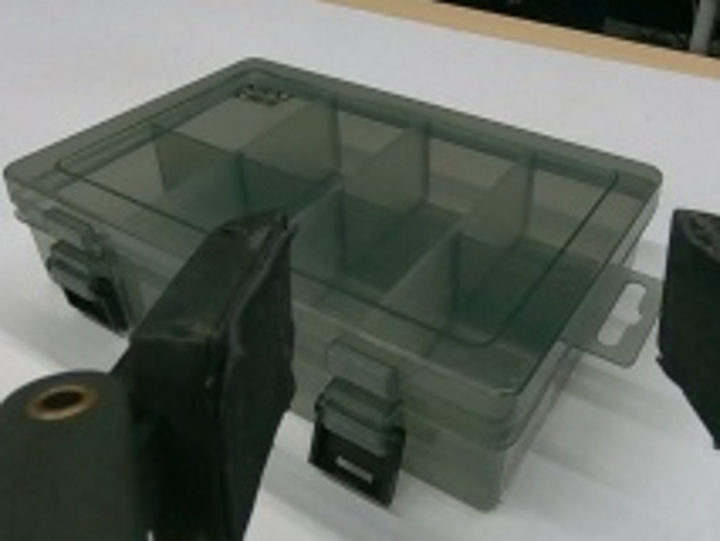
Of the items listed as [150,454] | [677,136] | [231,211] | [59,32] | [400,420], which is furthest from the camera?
[59,32]

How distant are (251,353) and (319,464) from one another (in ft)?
0.465

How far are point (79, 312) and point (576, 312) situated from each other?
182 millimetres

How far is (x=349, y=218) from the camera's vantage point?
0.878 ft

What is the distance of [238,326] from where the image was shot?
7.7 cm

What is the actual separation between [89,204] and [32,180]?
2.5 centimetres

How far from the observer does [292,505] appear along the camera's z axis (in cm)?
21.5

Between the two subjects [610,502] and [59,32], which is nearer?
[610,502]

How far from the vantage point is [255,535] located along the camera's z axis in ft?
0.682

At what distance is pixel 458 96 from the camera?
0.412m

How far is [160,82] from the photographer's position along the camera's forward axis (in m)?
0.435

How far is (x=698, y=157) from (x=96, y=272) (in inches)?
10.95

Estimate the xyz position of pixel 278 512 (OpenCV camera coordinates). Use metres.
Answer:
(-0.022, 0.068, 0.213)

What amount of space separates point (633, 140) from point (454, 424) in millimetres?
237

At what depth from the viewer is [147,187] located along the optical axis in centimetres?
31.7

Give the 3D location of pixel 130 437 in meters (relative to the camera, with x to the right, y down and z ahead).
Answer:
(-0.020, 0.014, 0.066)

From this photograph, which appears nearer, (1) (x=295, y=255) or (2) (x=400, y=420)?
(2) (x=400, y=420)

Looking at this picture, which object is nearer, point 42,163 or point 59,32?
point 42,163

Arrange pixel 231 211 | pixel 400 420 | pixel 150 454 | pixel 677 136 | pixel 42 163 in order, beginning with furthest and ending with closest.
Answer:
pixel 677 136
pixel 231 211
pixel 42 163
pixel 400 420
pixel 150 454

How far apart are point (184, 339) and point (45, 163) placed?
0.223 metres

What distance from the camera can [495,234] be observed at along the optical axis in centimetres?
27.7

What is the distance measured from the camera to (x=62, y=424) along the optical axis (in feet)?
0.220

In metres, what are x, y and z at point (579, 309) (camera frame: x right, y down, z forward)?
(0.062, 0.011, 0.204)
